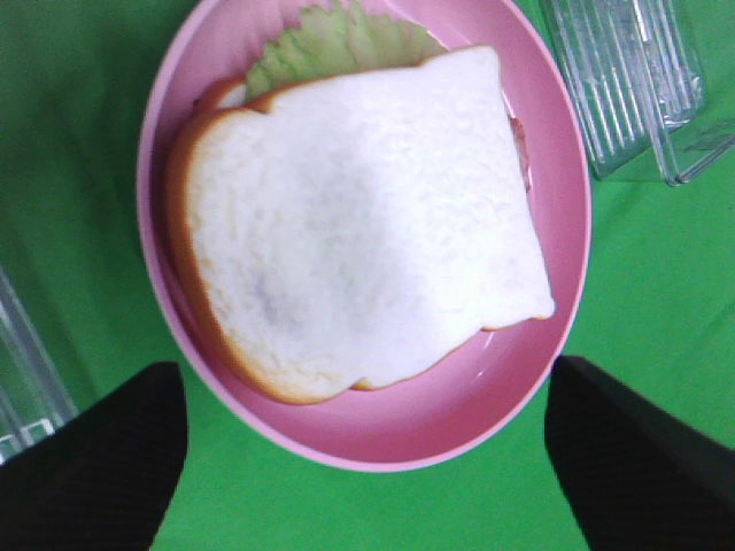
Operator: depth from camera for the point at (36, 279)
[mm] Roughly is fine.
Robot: Around 182 mm
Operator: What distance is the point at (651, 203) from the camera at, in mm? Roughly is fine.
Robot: Around 361 mm
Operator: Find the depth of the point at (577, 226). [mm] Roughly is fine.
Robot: Around 280 mm
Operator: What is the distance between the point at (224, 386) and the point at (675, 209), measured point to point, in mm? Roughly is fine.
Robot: Around 322 mm
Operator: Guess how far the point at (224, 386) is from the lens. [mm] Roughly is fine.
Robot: Around 183 mm
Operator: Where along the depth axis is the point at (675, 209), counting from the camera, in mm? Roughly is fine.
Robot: Around 375 mm
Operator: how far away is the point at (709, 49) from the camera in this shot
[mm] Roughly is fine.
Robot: Around 389 mm
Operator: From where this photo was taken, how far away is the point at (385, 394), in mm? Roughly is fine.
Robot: Around 243 mm
